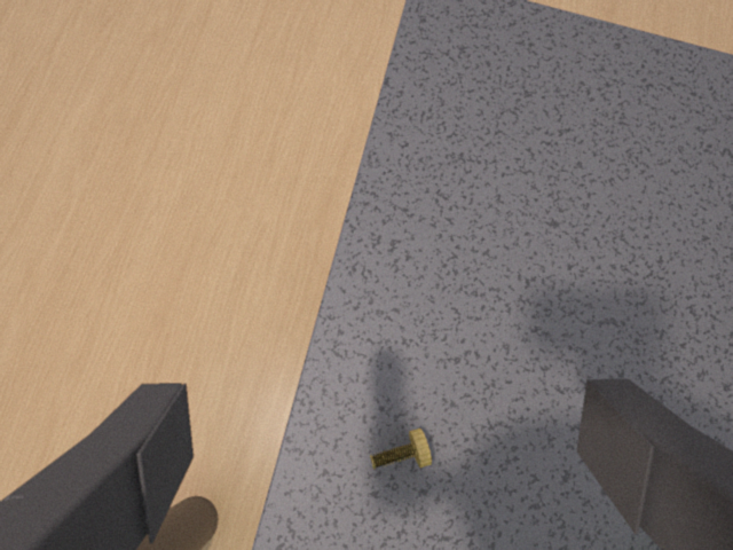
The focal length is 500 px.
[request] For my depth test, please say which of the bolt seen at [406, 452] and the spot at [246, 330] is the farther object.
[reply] The spot at [246, 330].
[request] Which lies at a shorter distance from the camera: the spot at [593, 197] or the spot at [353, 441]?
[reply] The spot at [353, 441].
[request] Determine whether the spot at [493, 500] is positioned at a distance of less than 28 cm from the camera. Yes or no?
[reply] No.
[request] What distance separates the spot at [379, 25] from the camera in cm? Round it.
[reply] 126 cm.
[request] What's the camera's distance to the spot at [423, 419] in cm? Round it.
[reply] 42 cm.
